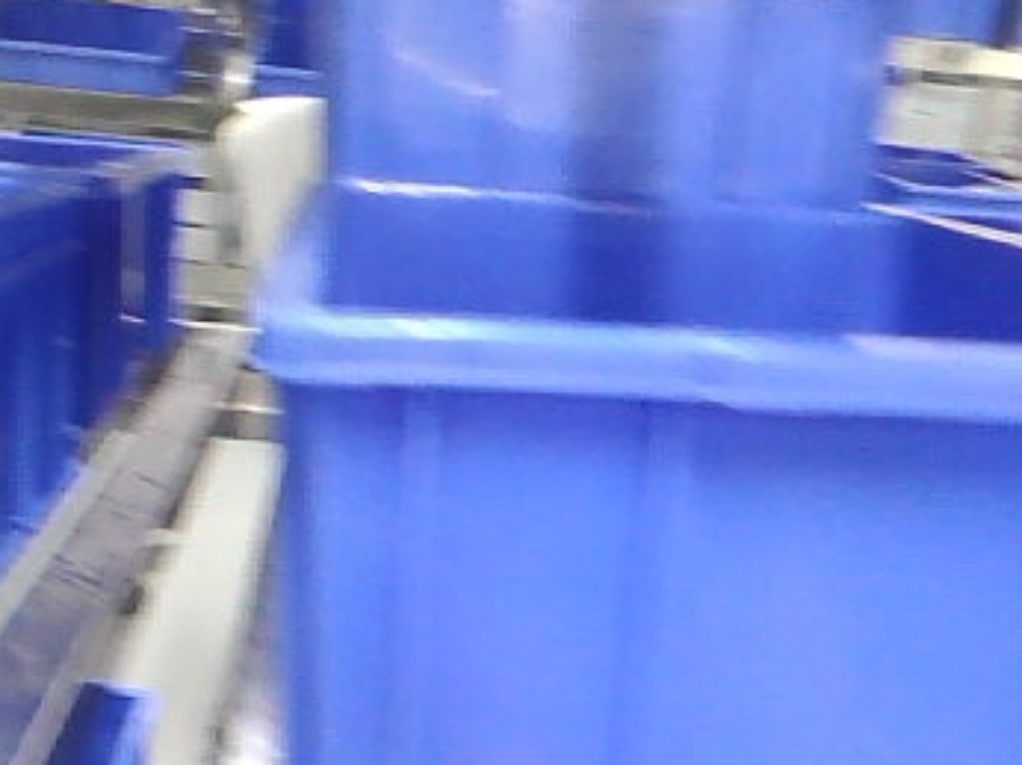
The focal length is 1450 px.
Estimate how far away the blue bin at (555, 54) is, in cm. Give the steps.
True span ≈ 33.9 cm
Edge pixels: (317, 35), (885, 81)
Apparent span = sqrt((885 - 317)^2 + (81 - 35)^2) = 570 px
Distance from the camera = focal length * true span / apparent span = 1450 * 33.9 / 570 = 86.2 cm
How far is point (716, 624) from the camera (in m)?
0.417
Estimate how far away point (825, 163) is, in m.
0.892
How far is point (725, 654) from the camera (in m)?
0.421
